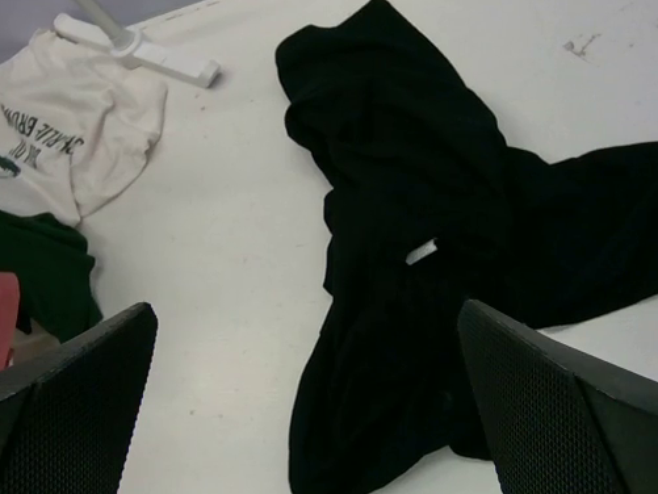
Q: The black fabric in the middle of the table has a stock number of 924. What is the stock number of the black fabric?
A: It is 924.
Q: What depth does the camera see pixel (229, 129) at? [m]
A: 0.632
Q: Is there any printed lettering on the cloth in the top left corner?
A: Yes, the pale cloth there has dark lettering printed on it.
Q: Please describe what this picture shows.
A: A crumpled black piece of fabric lies on a white surface between two dark gripper fingers, with a pale printed cloth and some dark green cloth off to the left.
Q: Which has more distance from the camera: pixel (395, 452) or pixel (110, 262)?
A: pixel (110, 262)
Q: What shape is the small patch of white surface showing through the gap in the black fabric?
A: It is a narrow, slanted, roughly rectangular sliver.
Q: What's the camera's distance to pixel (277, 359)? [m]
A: 0.496
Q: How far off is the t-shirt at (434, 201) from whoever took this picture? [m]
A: 0.447
